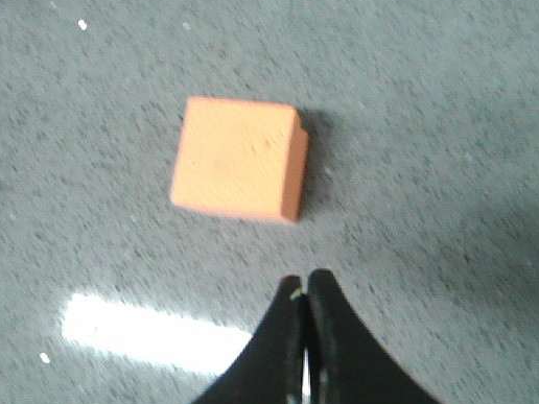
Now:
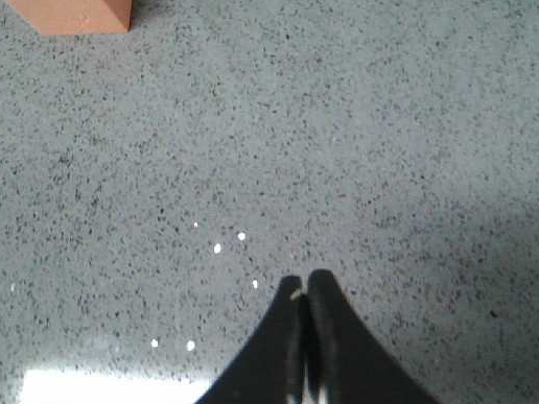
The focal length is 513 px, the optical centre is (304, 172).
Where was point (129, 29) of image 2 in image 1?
[296, 221]
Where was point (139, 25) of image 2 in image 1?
[307, 218]
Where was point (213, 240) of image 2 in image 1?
out of view
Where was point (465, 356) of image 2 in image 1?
out of view
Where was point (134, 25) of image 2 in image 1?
[302, 217]
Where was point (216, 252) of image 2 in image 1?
out of view
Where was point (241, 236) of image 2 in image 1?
out of view
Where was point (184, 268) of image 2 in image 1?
out of view
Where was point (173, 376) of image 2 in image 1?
out of view
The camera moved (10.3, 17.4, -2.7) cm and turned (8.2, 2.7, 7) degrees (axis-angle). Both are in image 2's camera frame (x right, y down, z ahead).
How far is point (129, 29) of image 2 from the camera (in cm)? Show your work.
In image 1: (296, 221)
Lens distortion: small
With the camera's turn undone = (296, 221) rotated by (-8.2, -2.7, -7) degrees = (282, 299)
Disparity in y = 299 − 29 = 270 px
Pixels from centre = 299 − 172 = 127 px
Depth = (focal length × move down − pixels from centre × move ahead) ÷ disparity = (513 × 17.4 − 127 × (-2.7)) ÷ 270 = (8926.2 − (-342.9)) ÷ 270 = 9269.1 ÷ 270 = 34.3 cm
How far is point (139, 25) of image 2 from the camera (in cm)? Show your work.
In image 1: (307, 218)
Lens distortion: small
With the camera's turn undone = (307, 218) rotated by (-8.2, -2.7, -7) degrees = (293, 294)
Disparity in y = 294 − 25 = 269 px
Pixels from centre = 294 − 172 = 122 px
Depth = (focal length × move down − pixels from centre × move ahead) ÷ disparity = (513 × 17.4 − 122 × (-2.7)) ÷ 269 = (8926.2 − (-329.4)) ÷ 269 = 9255.6 ÷ 269 = 34.4 cm
